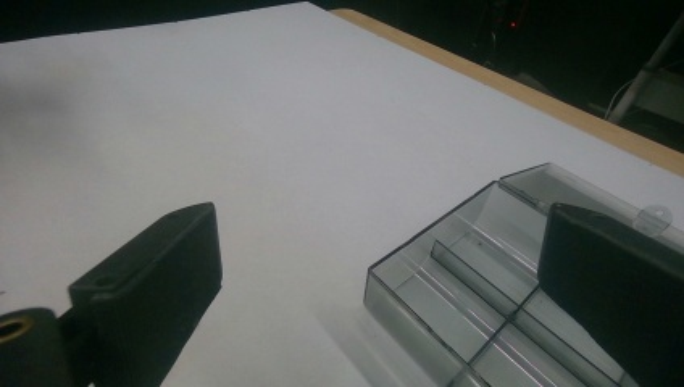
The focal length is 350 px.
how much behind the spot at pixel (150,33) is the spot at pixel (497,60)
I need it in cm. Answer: 142.9cm
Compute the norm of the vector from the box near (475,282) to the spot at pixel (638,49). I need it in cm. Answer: 172.4cm
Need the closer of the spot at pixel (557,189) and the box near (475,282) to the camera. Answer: the box near (475,282)
